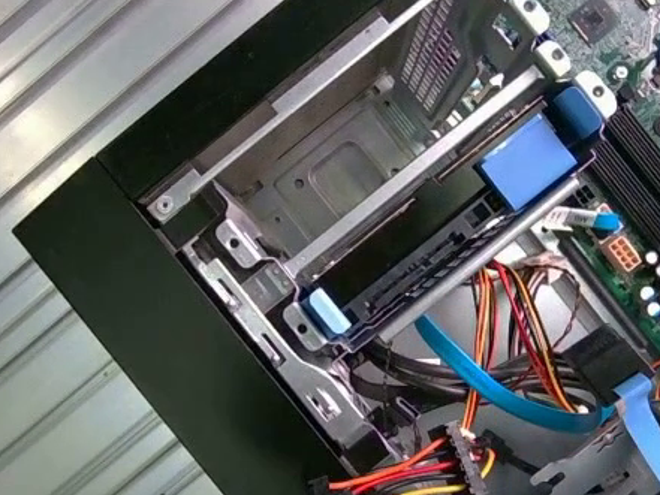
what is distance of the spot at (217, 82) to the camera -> Around 0.184 metres.
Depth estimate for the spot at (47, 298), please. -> Around 0.359 metres.
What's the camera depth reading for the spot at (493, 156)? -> Around 0.197 metres.
